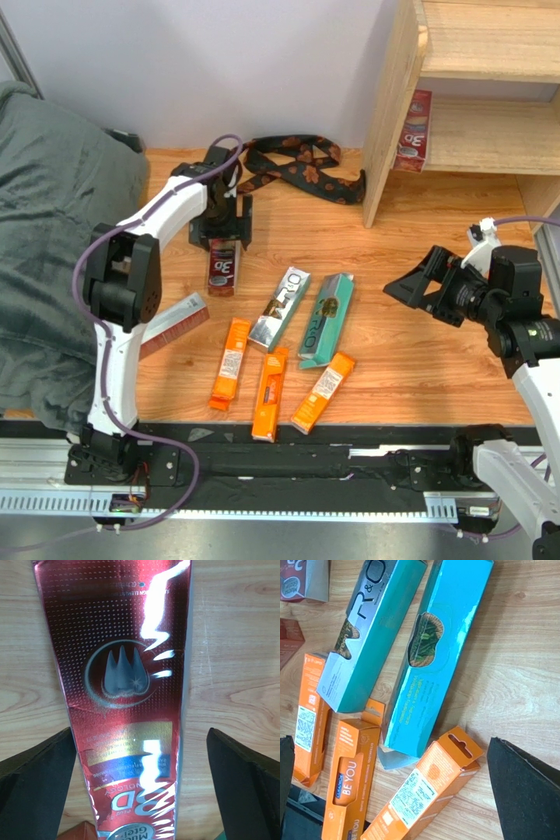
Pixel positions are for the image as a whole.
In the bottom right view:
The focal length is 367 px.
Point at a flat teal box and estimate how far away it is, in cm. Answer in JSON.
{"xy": [442, 645], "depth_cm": 31.5}
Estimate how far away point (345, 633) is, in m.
0.406
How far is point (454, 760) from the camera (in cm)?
32.3
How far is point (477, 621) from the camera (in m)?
0.338
